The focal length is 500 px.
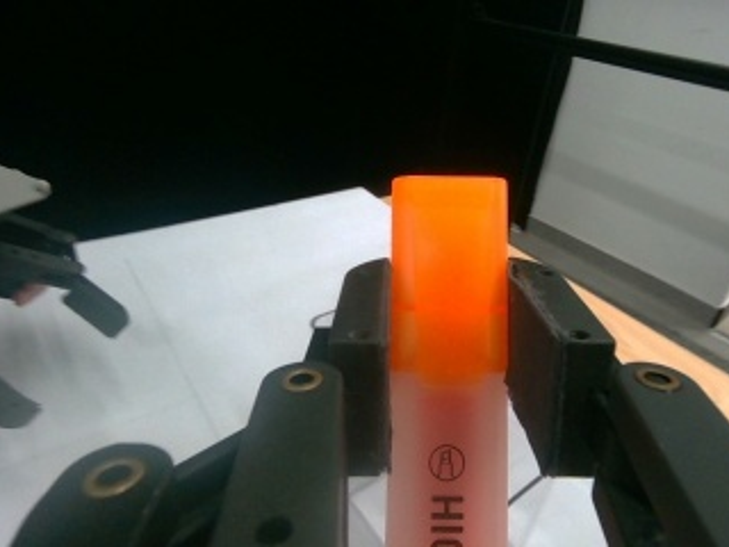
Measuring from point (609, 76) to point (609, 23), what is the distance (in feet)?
0.504

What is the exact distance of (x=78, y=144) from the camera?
0.830 m

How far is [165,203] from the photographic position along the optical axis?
96.9cm

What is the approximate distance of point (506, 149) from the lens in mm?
1368

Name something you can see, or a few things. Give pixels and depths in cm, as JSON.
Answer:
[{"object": "highlighter", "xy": [447, 343], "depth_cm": 9.5}]

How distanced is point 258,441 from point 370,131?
1.235m

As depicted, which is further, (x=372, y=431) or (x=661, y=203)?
(x=661, y=203)

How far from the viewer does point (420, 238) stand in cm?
9.6

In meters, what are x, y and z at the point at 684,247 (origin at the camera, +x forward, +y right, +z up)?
(1.483, 1.013, 0.083)

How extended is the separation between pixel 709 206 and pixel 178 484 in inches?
67.23

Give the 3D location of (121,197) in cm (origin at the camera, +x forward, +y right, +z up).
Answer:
(91.3, -42.8, 13.6)

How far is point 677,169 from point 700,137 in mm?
110

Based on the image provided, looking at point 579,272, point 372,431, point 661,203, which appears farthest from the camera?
point 579,272

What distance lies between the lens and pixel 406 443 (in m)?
0.097

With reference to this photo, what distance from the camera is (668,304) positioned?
1.570m

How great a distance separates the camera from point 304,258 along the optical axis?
1.644ft

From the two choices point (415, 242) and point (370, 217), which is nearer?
point (415, 242)

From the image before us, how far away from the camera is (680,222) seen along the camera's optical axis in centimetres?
147.3
